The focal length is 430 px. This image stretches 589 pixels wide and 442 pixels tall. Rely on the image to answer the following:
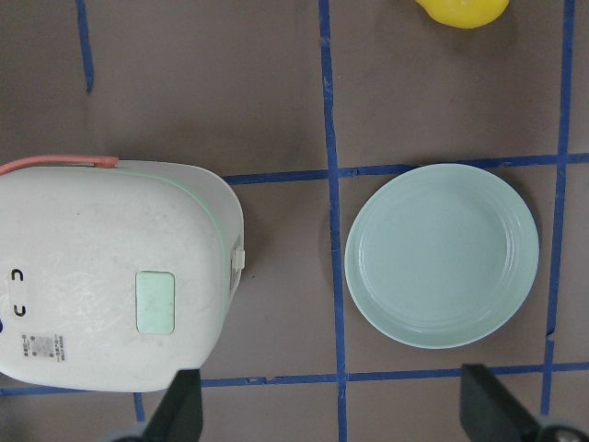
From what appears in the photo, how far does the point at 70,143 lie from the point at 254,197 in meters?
0.20

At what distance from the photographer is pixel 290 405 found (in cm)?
50.9

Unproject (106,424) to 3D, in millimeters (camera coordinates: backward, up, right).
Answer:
(-522, -255, -239)

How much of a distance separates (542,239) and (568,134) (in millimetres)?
113

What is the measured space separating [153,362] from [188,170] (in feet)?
0.54

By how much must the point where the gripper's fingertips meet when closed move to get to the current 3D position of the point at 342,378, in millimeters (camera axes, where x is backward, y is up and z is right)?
(-340, -128, 39)

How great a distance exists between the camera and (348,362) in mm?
496

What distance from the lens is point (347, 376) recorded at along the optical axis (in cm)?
49.9

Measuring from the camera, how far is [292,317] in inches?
19.15

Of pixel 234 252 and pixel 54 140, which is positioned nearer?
pixel 234 252

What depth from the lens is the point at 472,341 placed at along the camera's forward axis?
1.535 ft

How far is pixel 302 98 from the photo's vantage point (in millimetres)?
437

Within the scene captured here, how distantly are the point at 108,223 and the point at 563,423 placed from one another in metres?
0.55

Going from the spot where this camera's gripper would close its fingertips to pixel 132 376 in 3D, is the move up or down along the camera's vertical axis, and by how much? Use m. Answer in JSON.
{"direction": "down", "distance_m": 0.053}

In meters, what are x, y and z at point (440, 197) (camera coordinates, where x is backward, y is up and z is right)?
(-0.445, 0.022, 0.147)

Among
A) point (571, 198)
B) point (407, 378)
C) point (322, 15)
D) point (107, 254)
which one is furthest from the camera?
point (407, 378)

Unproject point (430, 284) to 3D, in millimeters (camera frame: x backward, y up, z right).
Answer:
(-465, -72, 142)

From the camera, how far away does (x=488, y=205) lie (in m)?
0.44

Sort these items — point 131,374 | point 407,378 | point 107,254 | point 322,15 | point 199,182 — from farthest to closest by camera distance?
point 407,378 → point 322,15 → point 199,182 → point 131,374 → point 107,254

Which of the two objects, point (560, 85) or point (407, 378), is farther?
point (407, 378)

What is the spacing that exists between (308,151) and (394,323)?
0.21m

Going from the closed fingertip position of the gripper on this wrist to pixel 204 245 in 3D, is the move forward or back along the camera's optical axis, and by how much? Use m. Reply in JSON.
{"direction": "forward", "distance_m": 0.130}

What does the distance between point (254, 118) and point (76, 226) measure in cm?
22.0

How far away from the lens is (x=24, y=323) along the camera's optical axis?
0.962 feet

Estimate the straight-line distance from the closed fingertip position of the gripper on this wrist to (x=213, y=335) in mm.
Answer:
168

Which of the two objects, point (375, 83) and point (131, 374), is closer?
point (131, 374)

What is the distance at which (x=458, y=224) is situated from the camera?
451mm
